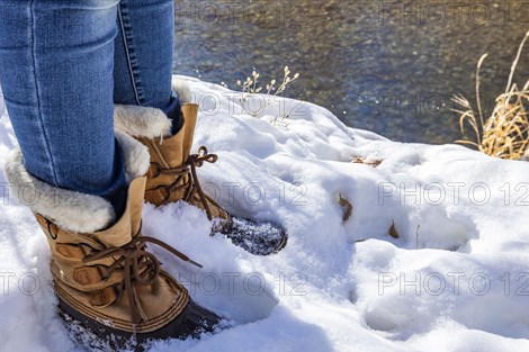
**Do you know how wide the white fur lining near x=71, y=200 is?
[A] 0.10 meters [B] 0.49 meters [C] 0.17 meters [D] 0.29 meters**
C

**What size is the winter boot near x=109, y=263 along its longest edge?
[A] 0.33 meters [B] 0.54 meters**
A

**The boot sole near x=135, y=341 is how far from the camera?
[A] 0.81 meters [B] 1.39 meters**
B

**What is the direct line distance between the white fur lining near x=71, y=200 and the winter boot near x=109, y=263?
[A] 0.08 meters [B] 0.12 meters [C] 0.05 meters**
B

